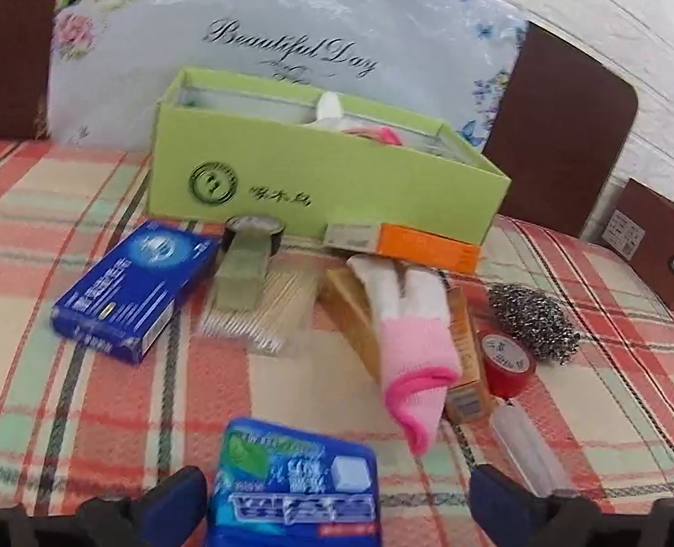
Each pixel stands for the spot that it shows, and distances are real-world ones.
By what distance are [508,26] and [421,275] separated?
0.37m

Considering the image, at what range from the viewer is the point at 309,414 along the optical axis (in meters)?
0.24

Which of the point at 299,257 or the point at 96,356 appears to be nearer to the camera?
the point at 96,356

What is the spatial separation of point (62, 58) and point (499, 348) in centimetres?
47.2

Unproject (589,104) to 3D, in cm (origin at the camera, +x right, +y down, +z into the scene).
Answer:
(31.6, -22.7, 53.9)

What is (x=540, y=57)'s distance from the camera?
498 mm

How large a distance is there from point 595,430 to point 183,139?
0.35 meters

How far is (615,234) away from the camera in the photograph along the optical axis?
63.3 centimetres

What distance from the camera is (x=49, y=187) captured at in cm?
35.0

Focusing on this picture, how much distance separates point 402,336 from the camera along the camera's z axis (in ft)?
0.74

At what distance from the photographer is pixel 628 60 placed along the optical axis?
530 millimetres

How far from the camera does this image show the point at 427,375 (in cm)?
20.6

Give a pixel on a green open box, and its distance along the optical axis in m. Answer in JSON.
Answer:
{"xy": [325, 170], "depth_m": 0.352}

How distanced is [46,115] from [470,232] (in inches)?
17.18

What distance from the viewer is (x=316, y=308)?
310 mm

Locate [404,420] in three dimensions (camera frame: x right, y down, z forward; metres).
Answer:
(0.029, 0.063, 0.202)

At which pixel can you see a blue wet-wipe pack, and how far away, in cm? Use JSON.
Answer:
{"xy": [295, 509], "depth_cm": 11.9}

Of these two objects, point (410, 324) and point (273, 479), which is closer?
point (273, 479)

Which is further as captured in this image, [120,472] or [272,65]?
[272,65]
